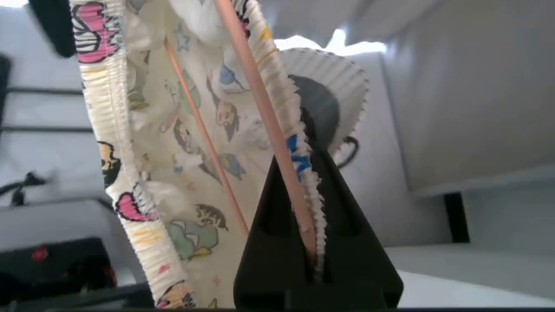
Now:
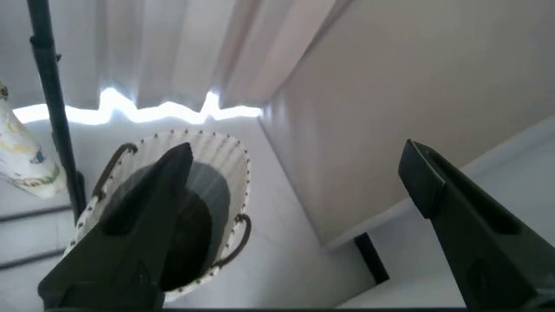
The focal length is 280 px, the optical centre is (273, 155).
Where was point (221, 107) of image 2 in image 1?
[347, 44]
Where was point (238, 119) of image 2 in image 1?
[360, 56]
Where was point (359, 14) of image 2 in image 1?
out of view
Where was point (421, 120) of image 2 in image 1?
out of view
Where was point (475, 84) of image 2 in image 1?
out of view
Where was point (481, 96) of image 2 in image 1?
out of view
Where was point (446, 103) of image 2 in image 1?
out of view
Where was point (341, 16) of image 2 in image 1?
out of view
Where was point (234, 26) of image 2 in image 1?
out of view
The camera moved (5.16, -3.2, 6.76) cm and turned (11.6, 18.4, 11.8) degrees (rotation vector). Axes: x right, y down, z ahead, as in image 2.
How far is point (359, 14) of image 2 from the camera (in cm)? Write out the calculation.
In image 1: out of view, so can't triangulate
Estimated depth: about 98.5 cm
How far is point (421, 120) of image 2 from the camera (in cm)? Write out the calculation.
In image 1: out of view, so can't triangulate
Estimated depth: about 84.8 cm
